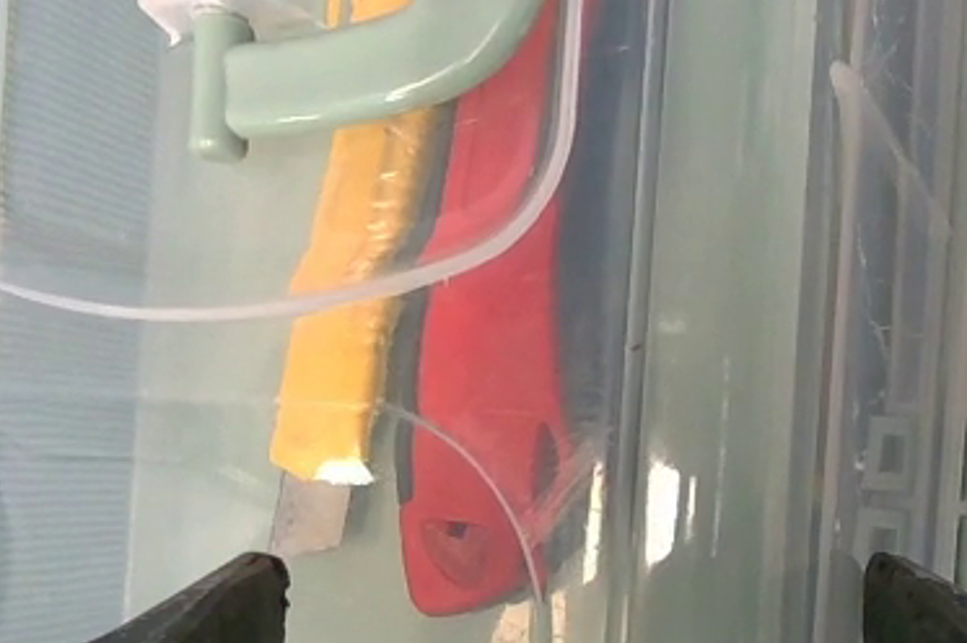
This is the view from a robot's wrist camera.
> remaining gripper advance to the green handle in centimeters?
5.4 cm.
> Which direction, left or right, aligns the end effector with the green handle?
For the green handle, it's left.
